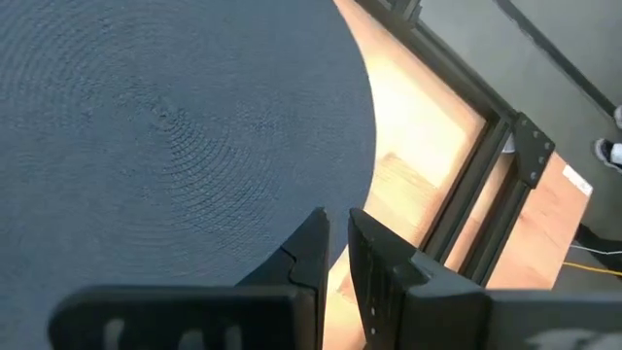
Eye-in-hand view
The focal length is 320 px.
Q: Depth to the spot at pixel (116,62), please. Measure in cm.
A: 23.9 cm
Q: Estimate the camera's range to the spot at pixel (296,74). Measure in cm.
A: 28.1 cm
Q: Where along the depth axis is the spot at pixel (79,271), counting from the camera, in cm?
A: 22.2 cm
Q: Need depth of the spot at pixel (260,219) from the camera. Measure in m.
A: 0.263 m
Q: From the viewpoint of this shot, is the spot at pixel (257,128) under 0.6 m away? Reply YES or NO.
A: YES
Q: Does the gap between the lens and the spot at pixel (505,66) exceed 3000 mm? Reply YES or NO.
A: NO
